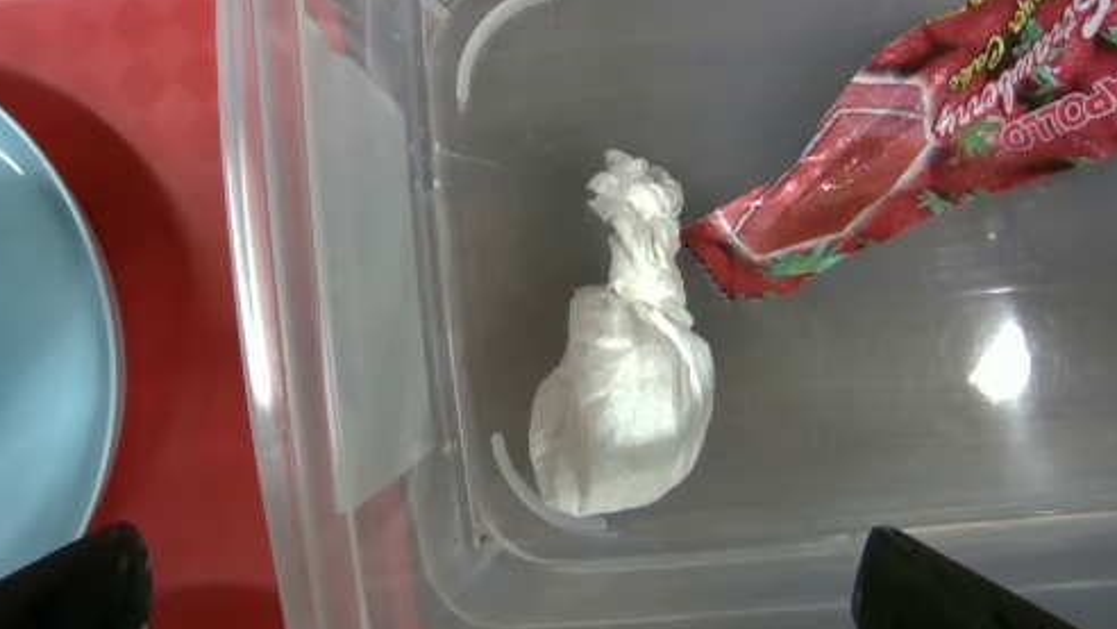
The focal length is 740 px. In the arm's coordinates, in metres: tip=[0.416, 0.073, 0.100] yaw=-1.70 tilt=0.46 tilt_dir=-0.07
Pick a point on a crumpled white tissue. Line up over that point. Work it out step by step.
Crumpled white tissue: pixel (627, 396)
Where the gripper would land: (515, 430)
Gap right in the picture ≈ 0.025 m
Gap up in the picture ≈ 0.014 m
Picture right, in the arm's axes = (cos(yaw), sin(yaw)) = (cos(-1.70), sin(-1.70)) = (-0.129, -0.992)
Picture up, in the arm's axes = (-sin(yaw), cos(yaw)) = (0.992, -0.129)
Move = gap right × picture right + gap up × picture up = 0.025 × (-0.129, -0.992) + 0.014 × (0.992, -0.129) = (0.011, -0.027) m
Goal = tip + move = (0.416, 0.073) + (0.011, -0.027) = (0.427, 0.046) m
Length of the move = √(0.011² + (-0.027)²) = 0.029 m
Lined up to begin with (within 0.02 m)? 0.029 ≥ 0.02, so no
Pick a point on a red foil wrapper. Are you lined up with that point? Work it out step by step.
Red foil wrapper: pixel (941, 101)
Where the gripper would land: (515, 430)
Gap right in the picture ≈ 0.105 m
Gap up in the picture ≈ 0.086 m
Picture right, in the arm's axes = (cos(yaw), sin(yaw)) = (cos(-1.70), sin(-1.70)) = (-0.129, -0.992)
Picture up, in the arm's axes = (-sin(yaw), cos(yaw)) = (0.992, -0.129)
Move = gap right × picture right + gap up × picture up = 0.105 × (-0.129, -0.992) + 0.086 × (0.992, -0.129) = (0.072, -0.115) m
Goal = tip + move = (0.416, 0.073) + (0.072, -0.115) = (0.488, -0.042) m
Length of the move = √(0.072² + (-0.115)²) = 0.136 m
Lined up (within 0.02 m)? 0.136 ≥ 0.02, so no
